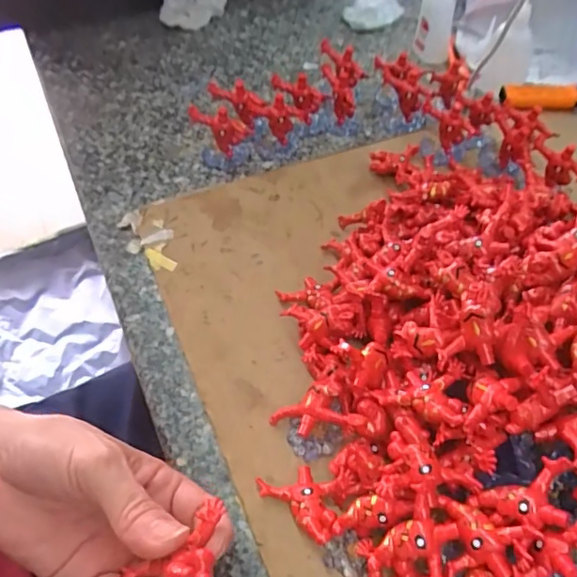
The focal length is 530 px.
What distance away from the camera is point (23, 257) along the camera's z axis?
1.130m

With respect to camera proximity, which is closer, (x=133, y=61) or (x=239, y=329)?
(x=239, y=329)

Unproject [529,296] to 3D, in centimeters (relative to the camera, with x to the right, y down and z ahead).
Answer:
(13.9, 0.5, 29.9)

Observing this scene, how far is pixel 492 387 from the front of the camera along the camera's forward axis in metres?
0.259

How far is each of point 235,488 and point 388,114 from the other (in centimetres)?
35.5

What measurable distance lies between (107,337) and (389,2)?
2.438 feet

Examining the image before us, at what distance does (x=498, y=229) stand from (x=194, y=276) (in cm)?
20.5

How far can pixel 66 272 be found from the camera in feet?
3.709

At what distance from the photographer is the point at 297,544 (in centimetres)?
26.5

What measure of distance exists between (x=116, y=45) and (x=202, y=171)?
21.9 cm

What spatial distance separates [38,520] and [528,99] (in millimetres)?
497

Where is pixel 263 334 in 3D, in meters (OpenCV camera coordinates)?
(-0.016, 0.030, 0.344)

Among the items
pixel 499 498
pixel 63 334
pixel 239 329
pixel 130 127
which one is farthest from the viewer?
pixel 63 334

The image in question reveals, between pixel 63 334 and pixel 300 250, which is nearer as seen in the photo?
pixel 300 250

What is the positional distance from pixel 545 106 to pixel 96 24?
0.460 metres

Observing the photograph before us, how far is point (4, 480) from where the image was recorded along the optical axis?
0.239 metres

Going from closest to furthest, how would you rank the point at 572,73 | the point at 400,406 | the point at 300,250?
1. the point at 400,406
2. the point at 300,250
3. the point at 572,73

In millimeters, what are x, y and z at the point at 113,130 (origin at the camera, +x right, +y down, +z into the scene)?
(-151, -137, 485)

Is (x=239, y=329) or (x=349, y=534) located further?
(x=239, y=329)

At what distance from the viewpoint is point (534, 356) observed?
0.885ft

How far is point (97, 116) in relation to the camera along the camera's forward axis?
1.641 feet

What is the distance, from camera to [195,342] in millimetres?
346

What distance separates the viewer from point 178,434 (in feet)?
1.019
